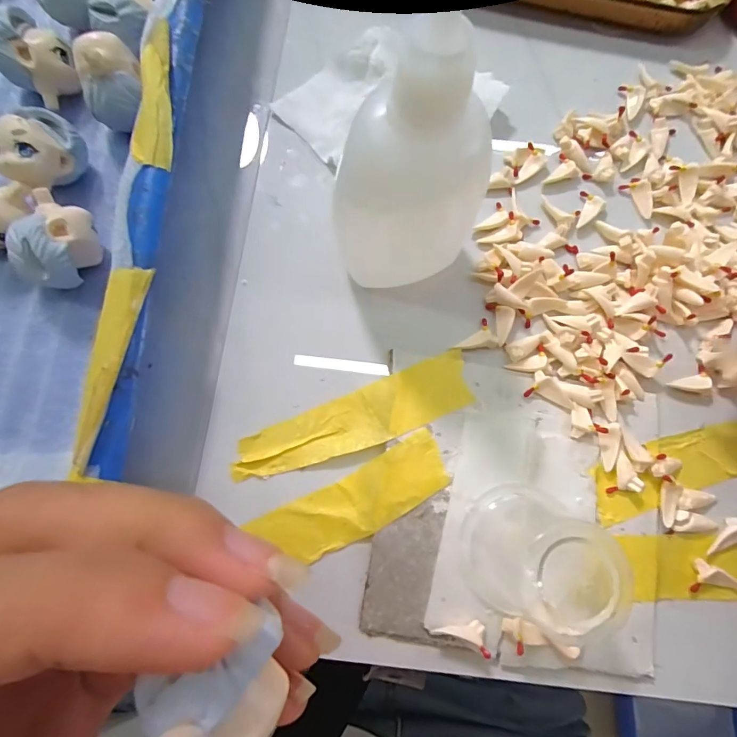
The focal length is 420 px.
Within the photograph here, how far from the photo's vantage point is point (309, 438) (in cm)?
14.0

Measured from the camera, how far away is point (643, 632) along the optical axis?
5.15 inches

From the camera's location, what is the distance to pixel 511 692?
26.8cm

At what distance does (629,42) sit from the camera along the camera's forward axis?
0.180 m

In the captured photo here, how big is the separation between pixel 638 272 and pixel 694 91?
0.088 metres

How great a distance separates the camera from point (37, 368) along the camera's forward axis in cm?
13.9

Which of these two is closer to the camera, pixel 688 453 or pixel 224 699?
pixel 224 699

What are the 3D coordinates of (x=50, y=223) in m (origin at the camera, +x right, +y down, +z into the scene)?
(-0.098, -0.045, 0.128)

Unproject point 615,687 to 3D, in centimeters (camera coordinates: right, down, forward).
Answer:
(7.7, 9.9, 12.9)

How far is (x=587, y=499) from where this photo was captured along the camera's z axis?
13.4 centimetres

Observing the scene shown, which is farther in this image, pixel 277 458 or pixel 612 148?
pixel 612 148

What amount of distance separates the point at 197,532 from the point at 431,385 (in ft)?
0.294

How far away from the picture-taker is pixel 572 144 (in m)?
0.164

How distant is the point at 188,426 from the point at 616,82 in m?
0.217

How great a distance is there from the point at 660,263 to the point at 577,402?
0.061 m

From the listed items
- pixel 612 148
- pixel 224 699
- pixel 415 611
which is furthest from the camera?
pixel 612 148

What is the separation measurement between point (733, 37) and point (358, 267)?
20.2 cm

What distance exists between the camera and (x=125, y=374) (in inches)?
4.49

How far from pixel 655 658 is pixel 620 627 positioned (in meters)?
0.016

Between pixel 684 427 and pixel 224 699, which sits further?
pixel 684 427

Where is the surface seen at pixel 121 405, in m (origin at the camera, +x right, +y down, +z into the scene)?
(-0.068, 0.010, 0.114)

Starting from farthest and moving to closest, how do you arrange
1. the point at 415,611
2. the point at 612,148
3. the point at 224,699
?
1. the point at 612,148
2. the point at 415,611
3. the point at 224,699

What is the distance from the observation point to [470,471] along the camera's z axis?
135 mm
